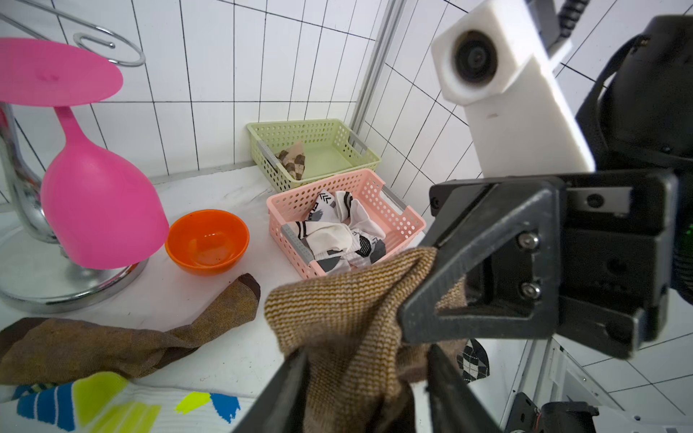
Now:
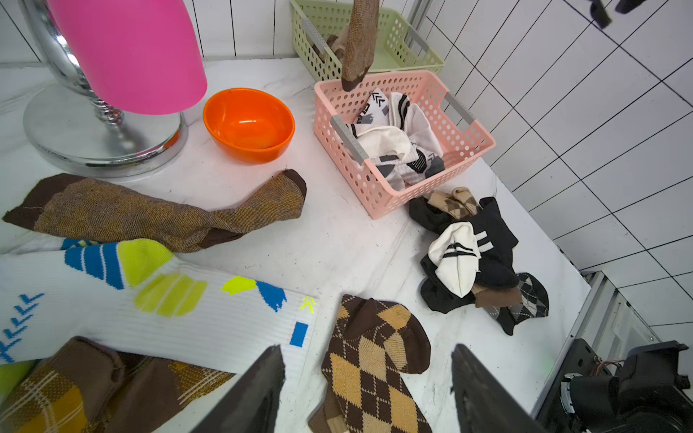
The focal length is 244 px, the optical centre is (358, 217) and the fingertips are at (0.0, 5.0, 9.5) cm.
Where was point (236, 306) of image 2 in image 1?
[189, 426]
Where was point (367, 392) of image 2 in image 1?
out of view
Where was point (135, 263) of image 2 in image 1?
[89, 400]
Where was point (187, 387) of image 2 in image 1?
out of view
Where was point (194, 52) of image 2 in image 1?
[156, 211]
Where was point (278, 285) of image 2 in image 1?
[232, 393]
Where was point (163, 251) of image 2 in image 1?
[118, 381]
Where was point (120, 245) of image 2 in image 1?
[75, 384]
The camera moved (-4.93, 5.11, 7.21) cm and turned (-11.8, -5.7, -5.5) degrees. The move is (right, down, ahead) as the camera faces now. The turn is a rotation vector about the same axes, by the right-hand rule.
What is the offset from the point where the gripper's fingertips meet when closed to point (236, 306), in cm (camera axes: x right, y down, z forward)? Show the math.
Match in image 1: (189, 426)
Lens distortion: small, but non-square pixels can throw off triangulation
Estimated depth: about 25.0 cm
Right of the camera: about -12.6 cm
Down from the camera: about 8.6 cm
From the fingertips = (right, down, depth) - fingertips = (-12.6, 8.6, 25.0) - (0.0, 5.0, 9.5) = (-12.6, 3.6, 15.5) cm
Would the fingertips close on that exact spot? no
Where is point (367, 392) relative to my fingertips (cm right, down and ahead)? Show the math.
Match in image 1: out of view, so can't triangulate
Estimated depth: about 26.0 cm
Right of the camera: about 0.9 cm
Down from the camera: about 17.5 cm
From the fingertips = (right, down, depth) - fingertips = (0.9, 17.5, 26.0) - (0.0, 5.0, 9.5) = (0.9, 12.5, 16.5) cm
Would the fingertips close on that exact spot? no
